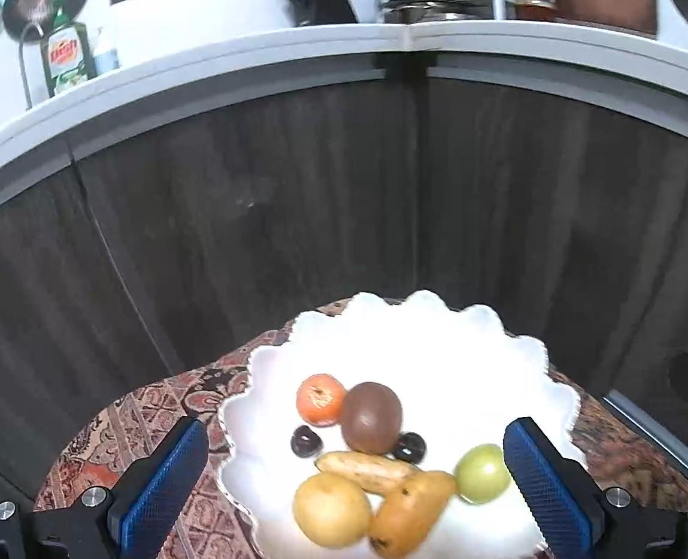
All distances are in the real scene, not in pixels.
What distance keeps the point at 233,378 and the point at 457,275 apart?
0.359 metres

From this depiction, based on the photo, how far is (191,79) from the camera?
0.313 m

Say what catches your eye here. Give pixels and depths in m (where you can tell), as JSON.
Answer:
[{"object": "brown kiwi", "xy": [372, 417], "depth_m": 0.268}, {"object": "yellow round fruit", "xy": [330, 511], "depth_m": 0.205}, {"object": "small patterned table", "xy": [131, 436], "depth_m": 0.322}, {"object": "dish soap bottle", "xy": [66, 59]}, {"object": "green apple", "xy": [482, 472], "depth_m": 0.223}, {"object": "white scalloped bowl", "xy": [479, 352], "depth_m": 0.325}]

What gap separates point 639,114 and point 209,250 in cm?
48.5

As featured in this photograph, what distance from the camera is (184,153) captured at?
36.4 centimetres

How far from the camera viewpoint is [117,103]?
0.282 m

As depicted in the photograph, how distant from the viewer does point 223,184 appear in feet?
1.333

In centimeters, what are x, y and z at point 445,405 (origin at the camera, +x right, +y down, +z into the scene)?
(9.4, 11.5, 31.8)

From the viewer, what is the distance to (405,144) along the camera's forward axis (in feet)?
1.701

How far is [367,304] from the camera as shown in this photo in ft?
1.199

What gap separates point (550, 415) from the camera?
249 millimetres

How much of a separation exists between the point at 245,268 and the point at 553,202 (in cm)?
38.2

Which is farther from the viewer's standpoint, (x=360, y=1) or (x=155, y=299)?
(x=360, y=1)

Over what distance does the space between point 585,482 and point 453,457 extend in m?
0.239

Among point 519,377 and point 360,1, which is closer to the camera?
point 519,377

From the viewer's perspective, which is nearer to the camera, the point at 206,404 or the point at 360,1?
the point at 206,404

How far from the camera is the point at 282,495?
0.245m

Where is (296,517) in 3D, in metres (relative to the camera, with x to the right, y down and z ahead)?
(-0.034, 0.161, 0.212)
